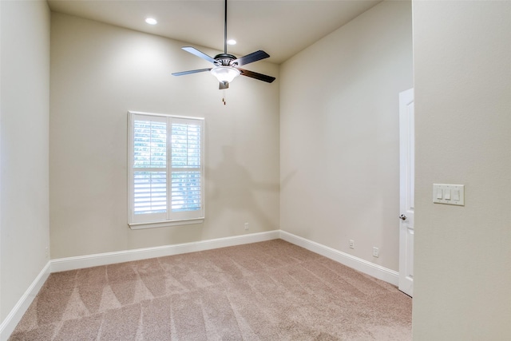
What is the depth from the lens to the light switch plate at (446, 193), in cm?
156.6
